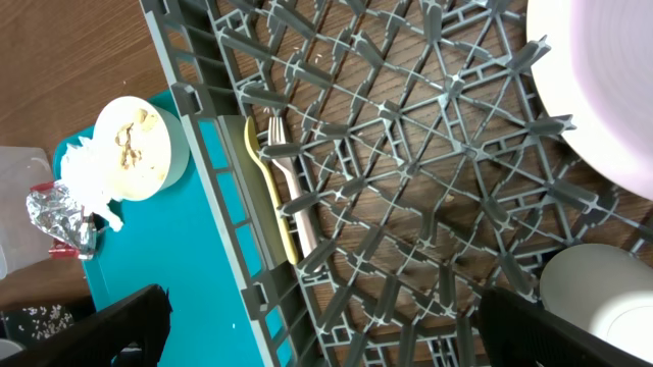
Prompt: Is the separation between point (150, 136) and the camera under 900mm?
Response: yes

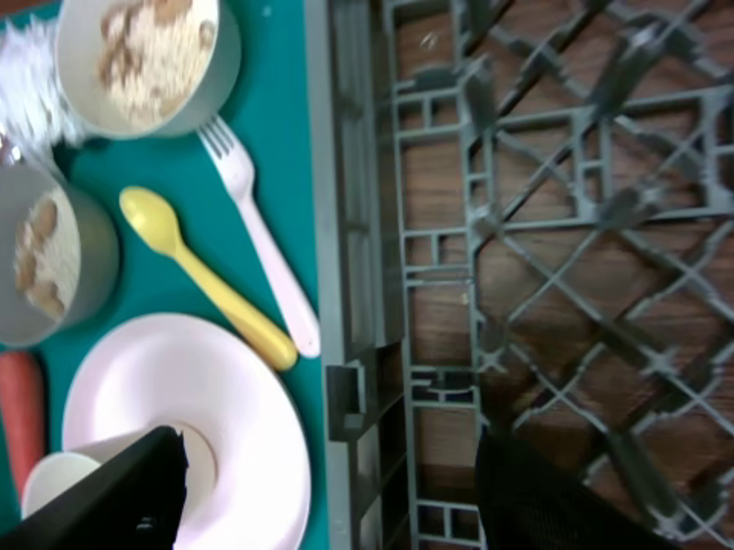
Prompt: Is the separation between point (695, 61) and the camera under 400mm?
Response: yes

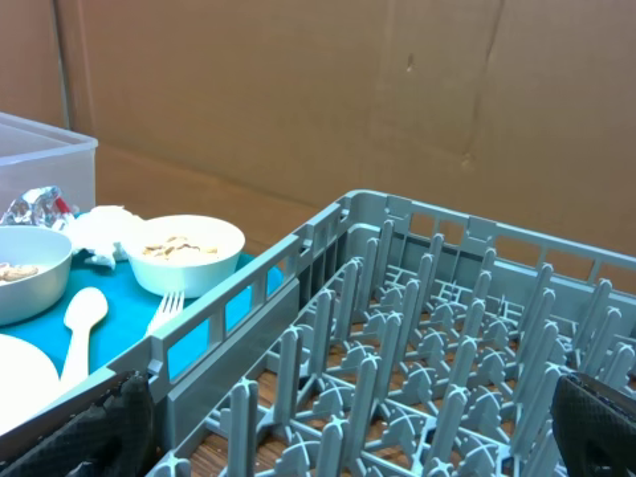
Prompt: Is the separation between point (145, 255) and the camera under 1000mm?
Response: yes

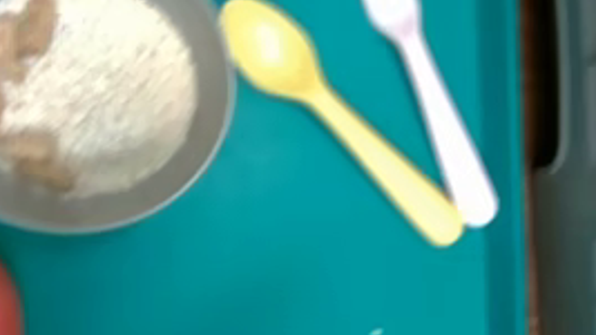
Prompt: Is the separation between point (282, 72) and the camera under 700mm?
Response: yes

